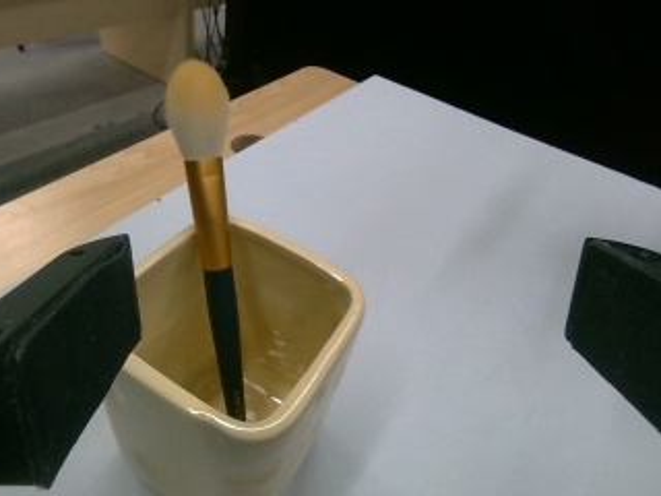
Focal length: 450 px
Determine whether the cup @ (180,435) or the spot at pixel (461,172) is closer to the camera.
cup @ (180,435)

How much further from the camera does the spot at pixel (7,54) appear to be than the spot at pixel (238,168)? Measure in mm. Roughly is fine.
1491

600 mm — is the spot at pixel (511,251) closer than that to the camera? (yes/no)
yes

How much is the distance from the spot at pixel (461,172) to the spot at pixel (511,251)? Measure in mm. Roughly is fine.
117

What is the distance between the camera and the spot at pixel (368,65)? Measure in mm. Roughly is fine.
1222

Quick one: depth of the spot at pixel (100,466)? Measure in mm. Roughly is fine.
216

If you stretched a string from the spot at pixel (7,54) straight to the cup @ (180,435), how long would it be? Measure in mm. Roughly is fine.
2430

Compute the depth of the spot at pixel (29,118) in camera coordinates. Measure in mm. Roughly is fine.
1602

